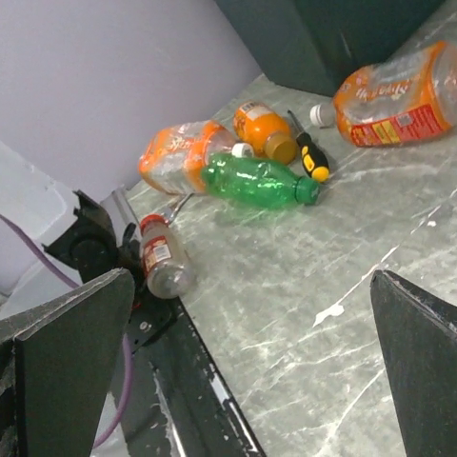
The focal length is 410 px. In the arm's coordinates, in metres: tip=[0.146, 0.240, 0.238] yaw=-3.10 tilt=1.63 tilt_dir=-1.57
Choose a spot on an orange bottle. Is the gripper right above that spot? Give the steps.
Orange bottle: at (262, 128)
Where the gripper would land: (421, 448)
Offset right in the picture ≈ -0.100 m
Offset up in the picture ≈ 0.406 m
Picture right, in the arm's axes = (cos(yaw), sin(yaw)) = (cos(-3.10), sin(-3.10)) = (-0.999, -0.042)
Picture up, in the arm's axes = (-sin(yaw), cos(yaw)) = (0.042, -0.999)
Move = offset right * picture right + offset up * picture up = -0.100 * (-0.999, -0.042) + 0.406 * (0.042, -0.999) = (0.117, -0.401) m
Target = tip + move = (0.146, 0.240) + (0.117, -0.401) = (0.263, -0.161) m
Length of the move = sqrt(0.117^2 + (-0.401)^2) = 0.418 m
Lined up (within 0.02 m)? 0.418 >= 0.02, so no
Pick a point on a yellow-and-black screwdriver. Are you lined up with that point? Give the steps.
Yellow-and-black screwdriver: at (312, 154)
Where the gripper would land: (421, 448)
Offset right in the picture ≈ -0.041 m
Offset up in the picture ≈ 0.335 m
Picture right, in the arm's axes = (cos(yaw), sin(yaw)) = (cos(-3.10), sin(-3.10)) = (-0.999, -0.042)
Picture up, in the arm's axes = (-sin(yaw), cos(yaw)) = (0.042, -0.999)
Move = offset right * picture right + offset up * picture up = -0.041 * (-0.999, -0.042) + 0.335 * (0.042, -0.999) = (0.055, -0.333) m
Target = tip + move = (0.146, 0.240) + (0.055, -0.333) = (0.201, -0.093) m
Length of the move = sqrt(0.055^2 + (-0.333)^2) = 0.338 m
Lined up (within 0.02 m)? 0.338 >= 0.02, so no
